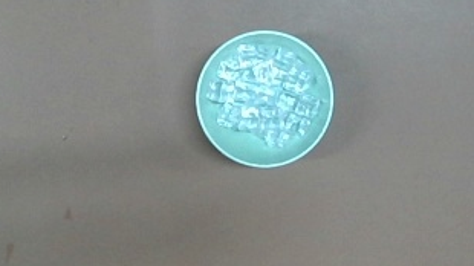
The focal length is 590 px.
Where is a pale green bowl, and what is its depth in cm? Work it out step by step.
Pixel: (243, 147)
Endpoints: (196, 99), (332, 99)
Size in the image = 332 - 196 = 136 px
True size ≈ 13.4 cm
Depth = focal length · true size / size in the image = 590 · 13.4 / 136 = 58.1 cm
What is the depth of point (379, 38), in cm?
62.0
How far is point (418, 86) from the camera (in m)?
0.63
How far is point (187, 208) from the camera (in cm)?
64.5
